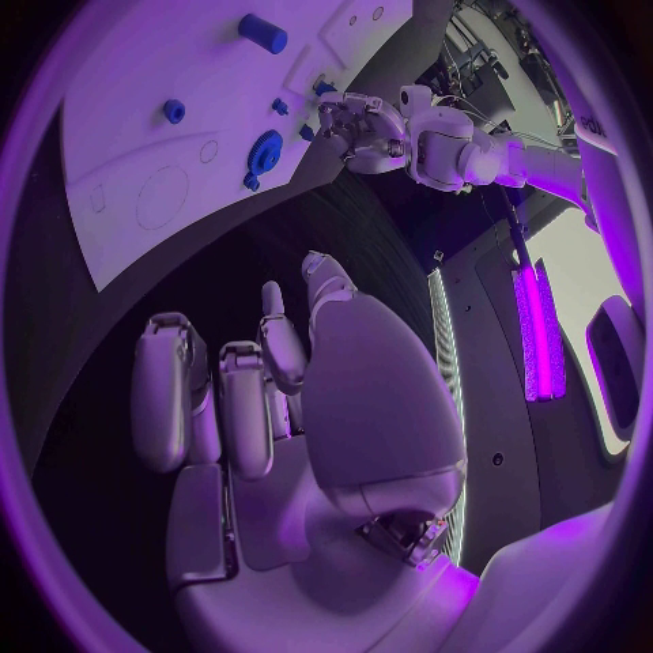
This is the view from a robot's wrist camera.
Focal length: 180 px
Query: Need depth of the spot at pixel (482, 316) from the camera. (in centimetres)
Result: 149.2
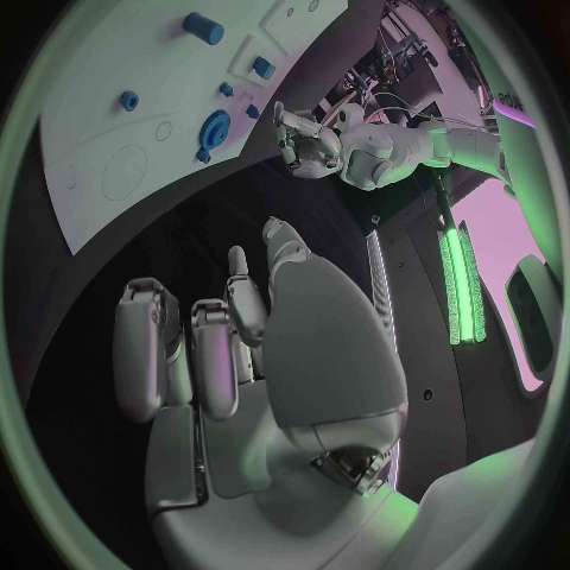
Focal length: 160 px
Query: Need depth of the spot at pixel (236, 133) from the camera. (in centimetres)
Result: 28.1
